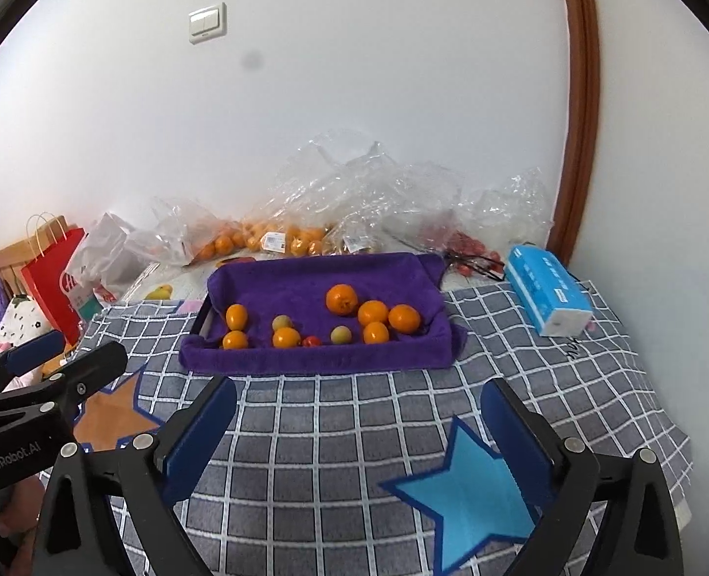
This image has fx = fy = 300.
What distance is the spot at (212, 397) from the camera at?
A. 8.8 centimeters
B. 5.5 centimeters
A
What's the distance from my viewpoint to the purple towel located at (314, 357)?
A. 9.7 centimeters
B. 33.2 centimeters
C. 17.9 centimeters
D. 61.4 centimeters
B
What's the camera depth reading for the spot at (436, 419)?
A. 4.1 centimeters
B. 7.8 centimeters
C. 28.4 centimeters
D. 14.9 centimeters
C
whether the spot at (574, 491) is farther from the viewer than the spot at (428, 421)
A. Yes
B. No
B
The spot at (179, 440) and the spot at (466, 285): which is further from the camera?
A. the spot at (466, 285)
B. the spot at (179, 440)
A
